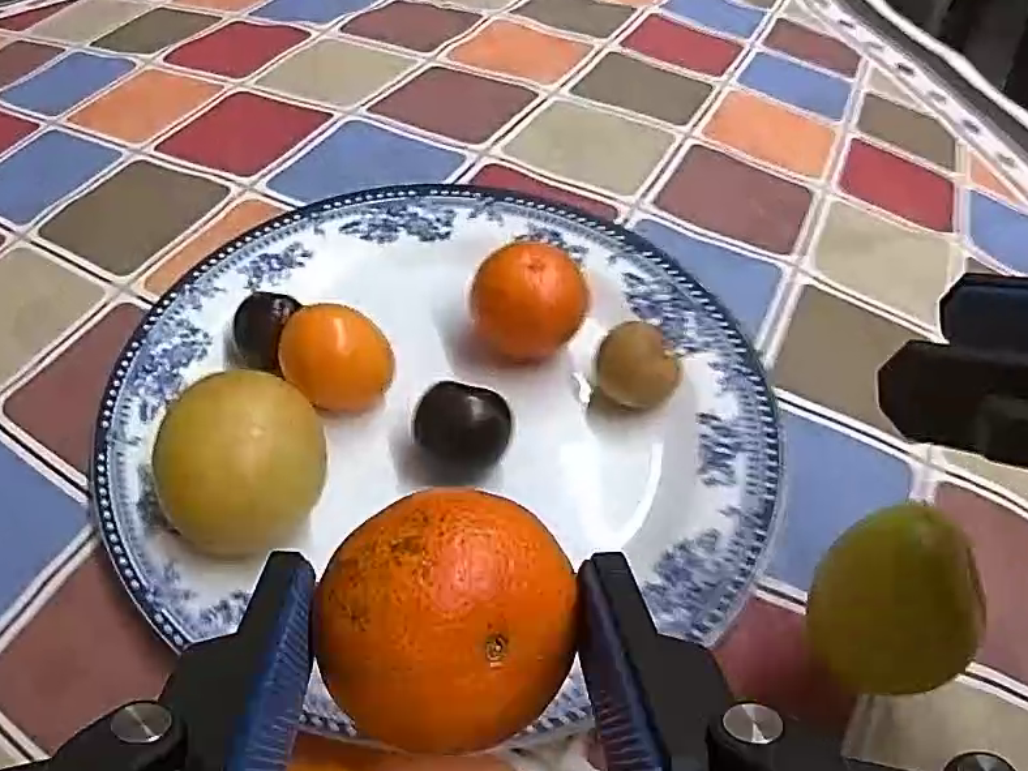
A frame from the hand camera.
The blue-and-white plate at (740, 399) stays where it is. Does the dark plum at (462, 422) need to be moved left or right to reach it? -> right
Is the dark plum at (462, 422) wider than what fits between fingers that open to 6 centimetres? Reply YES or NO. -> NO
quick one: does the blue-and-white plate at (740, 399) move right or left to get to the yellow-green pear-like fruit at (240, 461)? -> left
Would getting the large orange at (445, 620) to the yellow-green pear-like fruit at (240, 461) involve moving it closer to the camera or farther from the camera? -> farther
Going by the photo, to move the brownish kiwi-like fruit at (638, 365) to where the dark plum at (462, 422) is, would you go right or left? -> left
